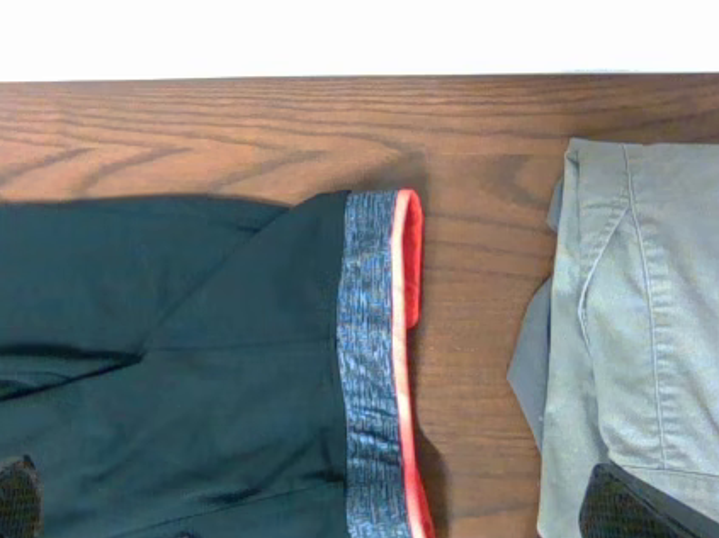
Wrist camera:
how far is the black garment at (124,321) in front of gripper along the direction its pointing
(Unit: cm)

31.5

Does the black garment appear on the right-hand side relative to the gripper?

no

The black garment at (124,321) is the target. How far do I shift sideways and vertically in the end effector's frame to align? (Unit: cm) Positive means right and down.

[-14.9, 12.2]

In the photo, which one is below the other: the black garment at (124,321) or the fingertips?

the fingertips

